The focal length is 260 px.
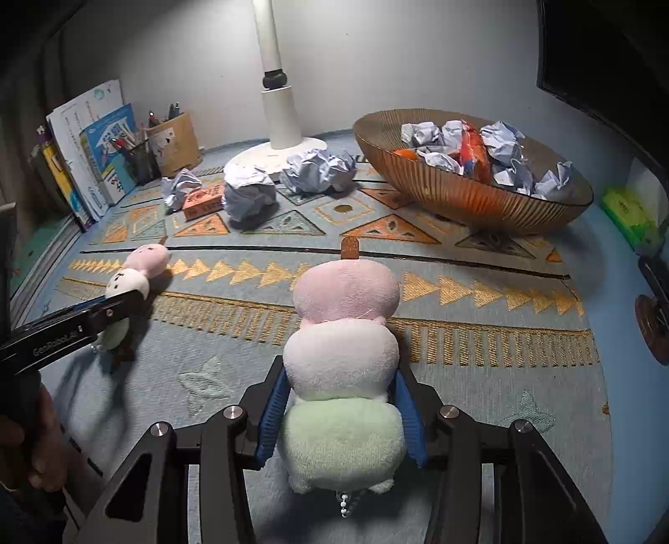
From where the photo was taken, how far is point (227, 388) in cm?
14.0

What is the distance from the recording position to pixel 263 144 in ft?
1.227

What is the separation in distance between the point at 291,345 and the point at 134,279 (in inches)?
6.13

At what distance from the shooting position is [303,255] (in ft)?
0.683

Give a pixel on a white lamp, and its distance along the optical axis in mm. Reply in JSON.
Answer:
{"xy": [278, 126], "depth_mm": 317}

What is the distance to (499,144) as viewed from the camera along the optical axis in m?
0.188

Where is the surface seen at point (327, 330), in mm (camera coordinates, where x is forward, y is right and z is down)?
(106, -4, 14)

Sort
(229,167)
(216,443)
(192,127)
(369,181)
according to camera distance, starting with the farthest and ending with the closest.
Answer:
1. (192,127)
2. (229,167)
3. (369,181)
4. (216,443)

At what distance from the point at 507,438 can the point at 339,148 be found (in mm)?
412

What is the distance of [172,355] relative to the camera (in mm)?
157

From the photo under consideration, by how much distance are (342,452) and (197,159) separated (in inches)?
21.41

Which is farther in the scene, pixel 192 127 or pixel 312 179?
pixel 192 127

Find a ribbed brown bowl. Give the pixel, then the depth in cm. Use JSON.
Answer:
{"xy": [460, 193], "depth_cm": 14.9}

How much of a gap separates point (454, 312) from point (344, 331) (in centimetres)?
9.5

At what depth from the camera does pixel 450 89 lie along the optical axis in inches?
11.00

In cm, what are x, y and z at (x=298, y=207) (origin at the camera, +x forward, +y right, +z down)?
(25.7, -4.0, -9.2)

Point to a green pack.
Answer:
(627, 214)

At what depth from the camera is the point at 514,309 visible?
0.157 m

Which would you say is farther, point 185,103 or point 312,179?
point 185,103

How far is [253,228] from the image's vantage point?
24.1 cm
